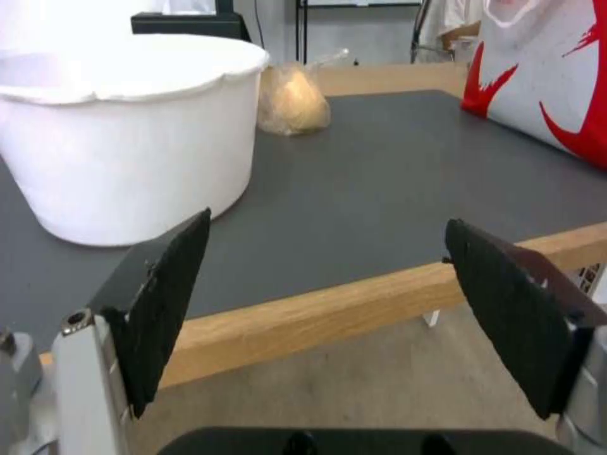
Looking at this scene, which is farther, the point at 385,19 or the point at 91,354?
the point at 385,19

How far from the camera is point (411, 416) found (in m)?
1.064

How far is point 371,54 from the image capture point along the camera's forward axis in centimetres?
310.7

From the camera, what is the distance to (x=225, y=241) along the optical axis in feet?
0.805

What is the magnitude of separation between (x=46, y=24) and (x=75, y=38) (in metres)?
0.047

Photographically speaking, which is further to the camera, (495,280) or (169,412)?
(169,412)

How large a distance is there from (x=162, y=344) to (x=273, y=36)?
2.962 m

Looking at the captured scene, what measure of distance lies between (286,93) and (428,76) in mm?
501

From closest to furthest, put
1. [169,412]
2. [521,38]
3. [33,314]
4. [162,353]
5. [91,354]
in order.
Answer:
1. [91,354]
2. [162,353]
3. [33,314]
4. [521,38]
5. [169,412]

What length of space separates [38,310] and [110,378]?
0.551 feet

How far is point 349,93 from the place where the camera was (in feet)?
2.032

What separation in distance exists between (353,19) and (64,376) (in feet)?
10.832

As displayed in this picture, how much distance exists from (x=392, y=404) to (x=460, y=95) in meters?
0.823

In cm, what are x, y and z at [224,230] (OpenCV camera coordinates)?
(-6.5, 0.0, 25.7)

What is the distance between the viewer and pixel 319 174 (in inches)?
13.40

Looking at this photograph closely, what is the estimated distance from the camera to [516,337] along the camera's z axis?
3.59 inches

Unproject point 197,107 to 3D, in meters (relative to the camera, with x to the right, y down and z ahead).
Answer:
(-0.069, -0.060, 0.201)

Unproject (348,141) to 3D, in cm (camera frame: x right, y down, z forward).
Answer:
(6.1, -9.0, 41.6)

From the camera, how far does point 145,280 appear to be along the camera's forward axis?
0.279 feet

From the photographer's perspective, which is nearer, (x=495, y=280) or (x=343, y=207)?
(x=495, y=280)

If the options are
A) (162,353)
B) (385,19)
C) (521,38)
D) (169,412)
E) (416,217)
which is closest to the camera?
(162,353)

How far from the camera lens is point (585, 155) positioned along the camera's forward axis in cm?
35.9

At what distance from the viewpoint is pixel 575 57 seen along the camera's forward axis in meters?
0.336
